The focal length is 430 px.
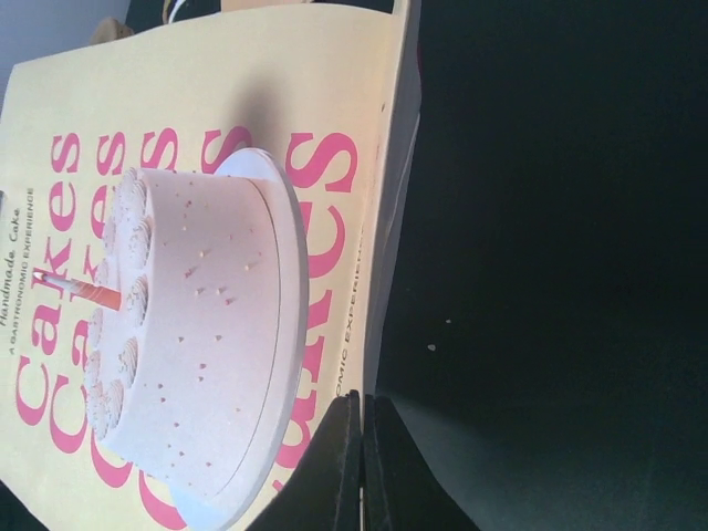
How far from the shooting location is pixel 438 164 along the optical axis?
0.258 m

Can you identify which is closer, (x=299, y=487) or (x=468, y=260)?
(x=299, y=487)

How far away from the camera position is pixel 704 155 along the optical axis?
179mm

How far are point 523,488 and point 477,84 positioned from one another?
215mm

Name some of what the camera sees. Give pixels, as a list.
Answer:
- bag (199,133)

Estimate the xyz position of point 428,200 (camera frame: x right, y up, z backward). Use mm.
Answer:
(47, 39, -258)

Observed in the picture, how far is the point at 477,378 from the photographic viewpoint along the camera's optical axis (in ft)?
0.729

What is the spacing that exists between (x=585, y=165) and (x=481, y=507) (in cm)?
17.3

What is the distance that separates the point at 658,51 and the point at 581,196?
0.072 meters

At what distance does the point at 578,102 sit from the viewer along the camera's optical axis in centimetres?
21.4

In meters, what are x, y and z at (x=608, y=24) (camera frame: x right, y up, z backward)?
(0.128, 0.119, -0.211)

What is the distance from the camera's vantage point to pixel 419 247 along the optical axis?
0.256 metres

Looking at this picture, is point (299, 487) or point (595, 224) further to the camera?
point (595, 224)

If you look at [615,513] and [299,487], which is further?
[615,513]

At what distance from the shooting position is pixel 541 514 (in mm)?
193

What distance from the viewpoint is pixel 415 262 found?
0.257 metres

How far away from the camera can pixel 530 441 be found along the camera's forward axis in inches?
7.94

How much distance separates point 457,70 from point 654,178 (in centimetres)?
12.8
